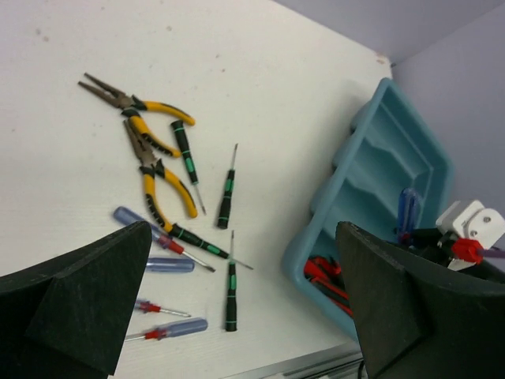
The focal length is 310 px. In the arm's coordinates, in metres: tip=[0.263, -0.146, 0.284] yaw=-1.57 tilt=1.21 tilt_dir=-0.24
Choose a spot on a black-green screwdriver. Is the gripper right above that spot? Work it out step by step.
Black-green screwdriver: pixel (177, 125)
Where the gripper would land: (128, 257)
Error right in the image ≈ 0.049 m
Error up in the image ≈ 0.191 m
Image right, in the arm's axes = (cos(yaw), sin(yaw)) = (cos(-1.57), sin(-1.57)) = (0.001, -1.000)
Image up, in the arm's axes = (-sin(yaw), cos(yaw)) = (1.000, 0.001)
Move = error right * image right + error up * image up = 0.049 * (0.001, -1.000) + 0.191 * (1.000, 0.001) = (0.191, -0.049) m
Goal = tip + move = (0.263, -0.146) + (0.191, -0.049) = (0.454, -0.195) m
Length of the move = sqrt(0.191^2 + (-0.049)^2) = 0.197 m
Lined up (within 0.02 m)? 0.197 >= 0.02, so no
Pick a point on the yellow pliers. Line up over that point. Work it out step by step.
Yellow pliers: pixel (111, 95)
Where the gripper would land: (128, 257)
Error right in the image ≈ -0.044 m
Error up in the image ≈ 0.219 m
Image right, in the arm's axes = (cos(yaw), sin(yaw)) = (cos(-1.57), sin(-1.57)) = (0.001, -1.000)
Image up, in the arm's axes = (-sin(yaw), cos(yaw)) = (1.000, 0.001)
Move = error right * image right + error up * image up = -0.044 * (0.001, -1.000) + 0.219 * (1.000, 0.001) = (0.219, 0.044) m
Goal = tip + move = (0.263, -0.146) + (0.219, 0.044) = (0.482, -0.102) m
Length of the move = sqrt(0.219^2 + 0.044^2) = 0.223 m
Lined up already (within 0.02 m)? 0.223 >= 0.02, so no
